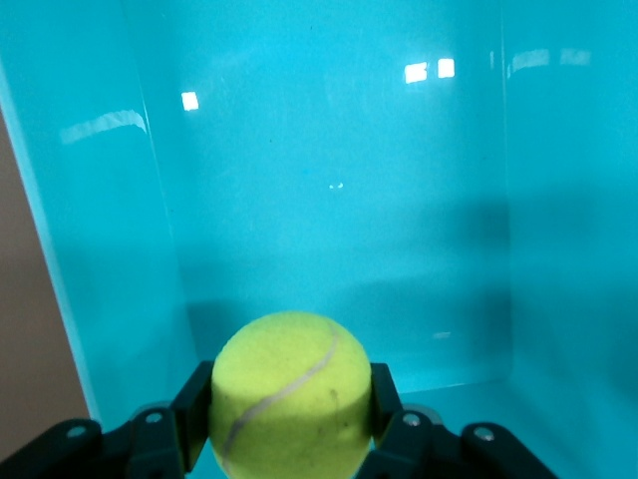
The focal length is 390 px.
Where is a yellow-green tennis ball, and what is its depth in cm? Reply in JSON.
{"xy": [291, 408], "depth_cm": 11.8}
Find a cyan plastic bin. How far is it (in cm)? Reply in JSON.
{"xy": [409, 170], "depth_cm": 24.7}
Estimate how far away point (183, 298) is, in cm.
25.7
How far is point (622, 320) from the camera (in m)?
0.167
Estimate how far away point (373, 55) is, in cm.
23.4
